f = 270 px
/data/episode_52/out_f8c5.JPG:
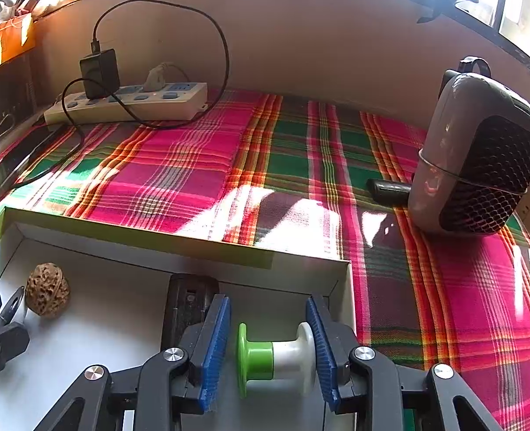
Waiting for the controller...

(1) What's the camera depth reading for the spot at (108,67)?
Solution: 28.2 centimeters.
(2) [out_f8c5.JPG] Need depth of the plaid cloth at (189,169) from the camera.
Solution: 22.6 centimeters.
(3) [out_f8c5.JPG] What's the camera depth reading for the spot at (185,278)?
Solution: 12.5 centimeters.
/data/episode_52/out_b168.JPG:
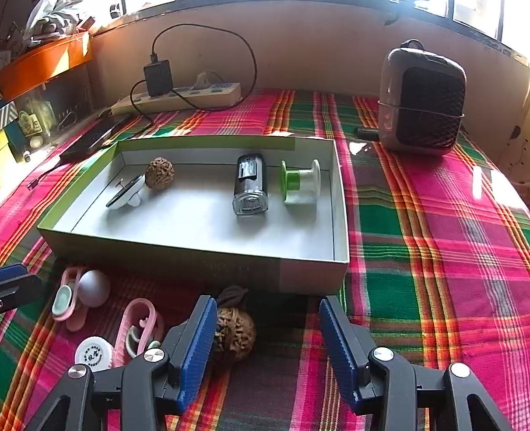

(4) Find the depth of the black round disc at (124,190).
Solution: 21.4 centimeters.
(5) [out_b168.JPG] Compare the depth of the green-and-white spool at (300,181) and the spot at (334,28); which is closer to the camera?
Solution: The green-and-white spool at (300,181).
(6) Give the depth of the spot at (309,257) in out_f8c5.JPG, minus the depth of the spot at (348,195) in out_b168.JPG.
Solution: -11.6 centimeters.
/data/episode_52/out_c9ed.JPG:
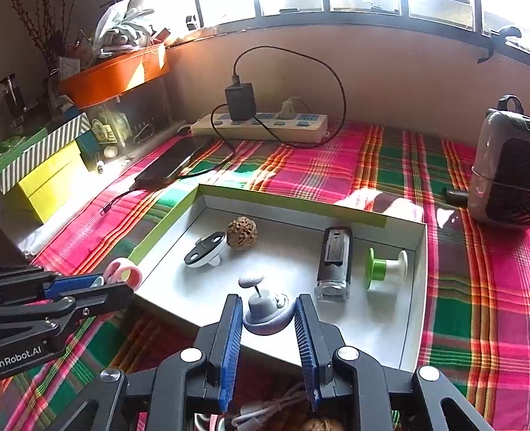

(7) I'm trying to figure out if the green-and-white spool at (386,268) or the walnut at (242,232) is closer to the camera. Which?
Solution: The green-and-white spool.
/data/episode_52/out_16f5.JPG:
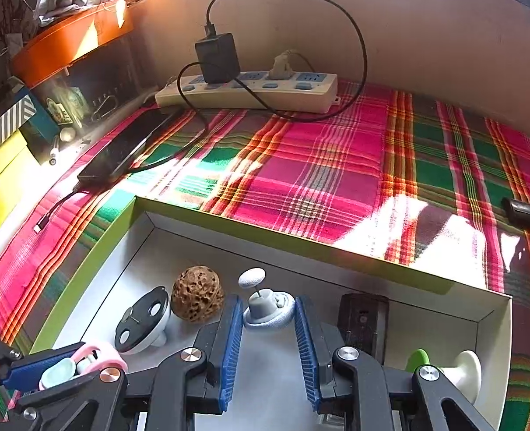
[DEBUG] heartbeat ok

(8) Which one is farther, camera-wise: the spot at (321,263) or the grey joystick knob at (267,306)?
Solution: The spot at (321,263).
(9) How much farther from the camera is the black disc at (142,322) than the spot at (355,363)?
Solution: 5.7 centimeters.
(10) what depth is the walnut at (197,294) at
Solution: 13.1 centimeters.
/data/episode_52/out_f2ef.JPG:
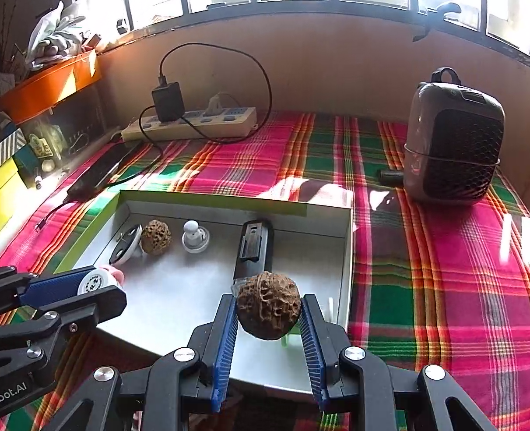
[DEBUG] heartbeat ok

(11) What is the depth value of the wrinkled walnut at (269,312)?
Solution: 10.3 centimeters.
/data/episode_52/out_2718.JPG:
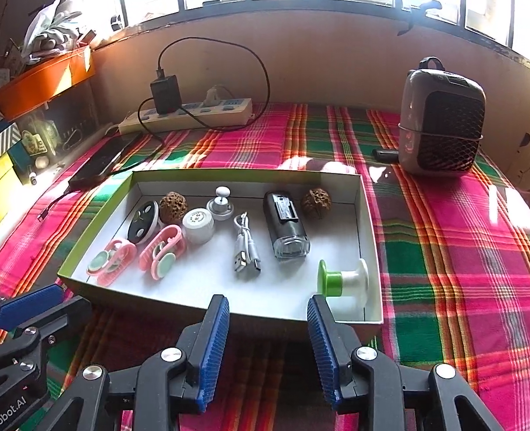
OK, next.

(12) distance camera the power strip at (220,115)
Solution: 41.8 centimeters.
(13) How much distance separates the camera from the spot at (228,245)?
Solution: 22.8 centimeters.
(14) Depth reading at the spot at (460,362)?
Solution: 13.0 centimeters.
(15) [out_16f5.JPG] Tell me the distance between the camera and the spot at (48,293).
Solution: 17.4 centimeters.
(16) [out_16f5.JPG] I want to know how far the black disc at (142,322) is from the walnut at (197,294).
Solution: 3.6 centimeters.
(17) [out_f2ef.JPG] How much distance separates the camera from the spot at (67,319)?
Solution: 9.6 centimeters.
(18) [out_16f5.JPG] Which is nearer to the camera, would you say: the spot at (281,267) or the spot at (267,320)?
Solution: The spot at (267,320).
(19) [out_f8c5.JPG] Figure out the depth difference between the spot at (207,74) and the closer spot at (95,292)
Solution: 23.0 centimeters.
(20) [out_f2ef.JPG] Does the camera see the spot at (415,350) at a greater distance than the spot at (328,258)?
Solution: No.
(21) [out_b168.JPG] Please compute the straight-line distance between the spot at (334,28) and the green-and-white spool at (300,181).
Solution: 39.6 centimeters.
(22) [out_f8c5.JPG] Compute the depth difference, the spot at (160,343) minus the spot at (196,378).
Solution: 5.1 centimeters.
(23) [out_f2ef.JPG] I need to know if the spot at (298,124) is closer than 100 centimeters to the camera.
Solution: Yes.
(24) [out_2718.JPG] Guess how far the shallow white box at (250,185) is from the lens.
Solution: 26.1 centimeters.
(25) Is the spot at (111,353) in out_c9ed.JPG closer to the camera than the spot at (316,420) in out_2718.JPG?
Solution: No.
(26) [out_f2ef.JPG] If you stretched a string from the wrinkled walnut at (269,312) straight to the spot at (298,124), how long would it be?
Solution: 39.2 centimeters.
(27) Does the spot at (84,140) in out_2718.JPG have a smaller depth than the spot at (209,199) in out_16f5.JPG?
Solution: No.
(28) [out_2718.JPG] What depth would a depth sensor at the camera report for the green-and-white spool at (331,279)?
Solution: 16.6 centimeters.
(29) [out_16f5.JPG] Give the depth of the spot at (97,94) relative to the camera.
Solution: 38.4 centimeters.
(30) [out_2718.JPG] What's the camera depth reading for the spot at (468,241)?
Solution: 21.2 centimeters.
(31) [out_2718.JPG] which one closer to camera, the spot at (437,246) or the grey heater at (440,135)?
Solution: The spot at (437,246).
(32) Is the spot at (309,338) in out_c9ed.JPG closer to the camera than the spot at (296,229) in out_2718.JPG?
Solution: Yes.
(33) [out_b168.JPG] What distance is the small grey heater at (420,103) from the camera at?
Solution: 25.0 centimeters.
